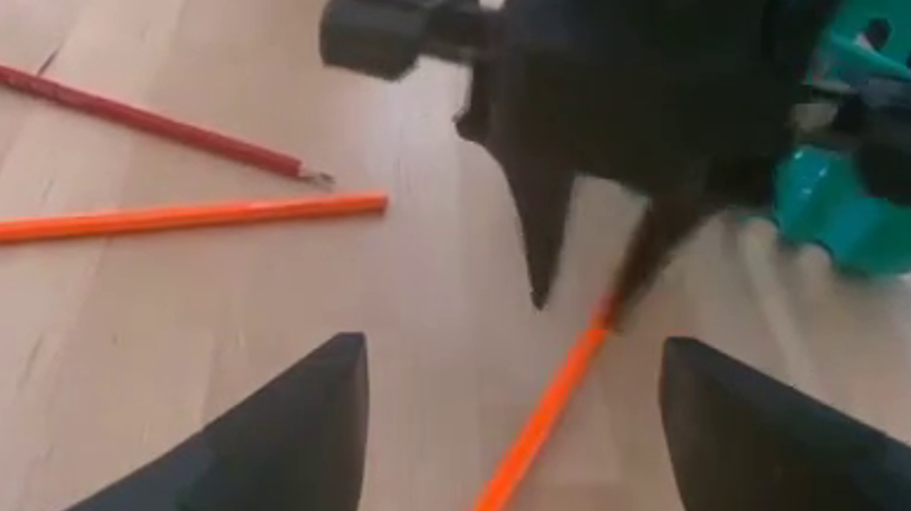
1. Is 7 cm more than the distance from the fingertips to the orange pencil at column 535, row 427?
no
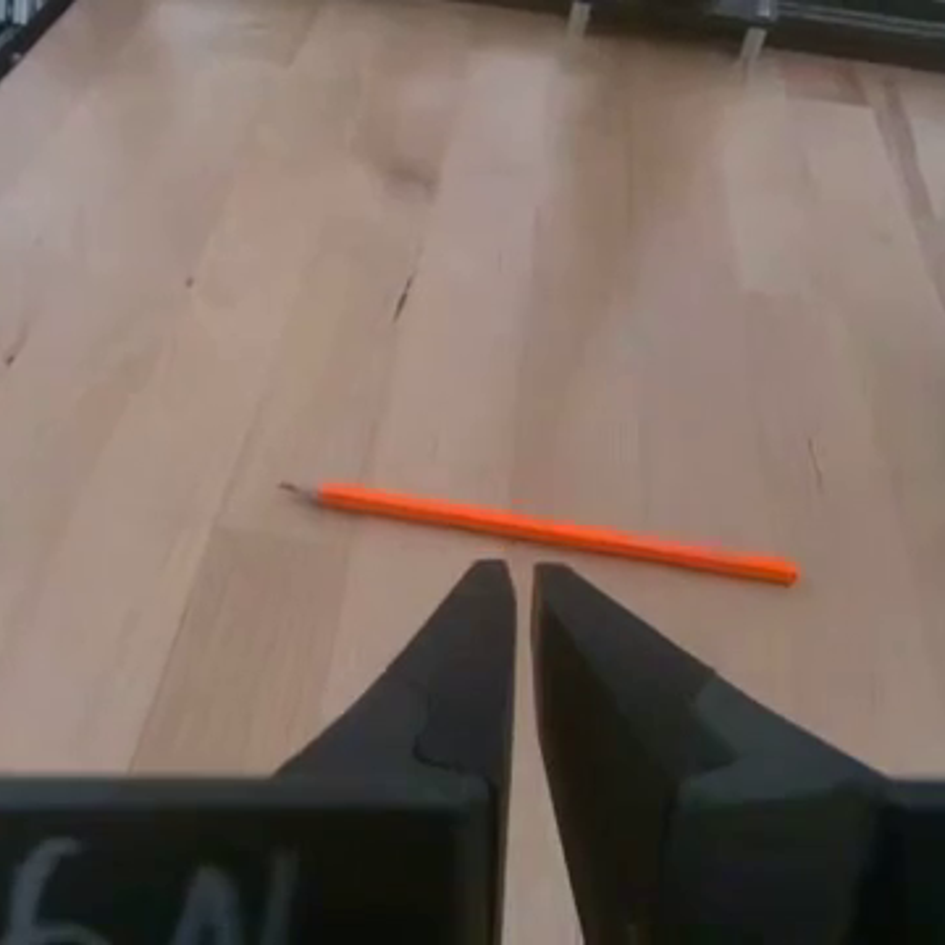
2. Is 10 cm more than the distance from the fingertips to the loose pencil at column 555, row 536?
no
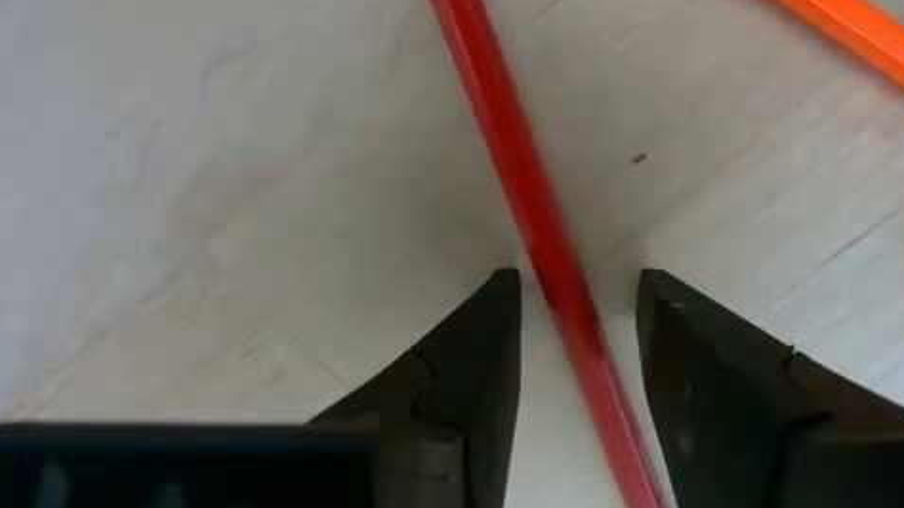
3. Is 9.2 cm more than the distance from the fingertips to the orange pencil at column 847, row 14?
yes
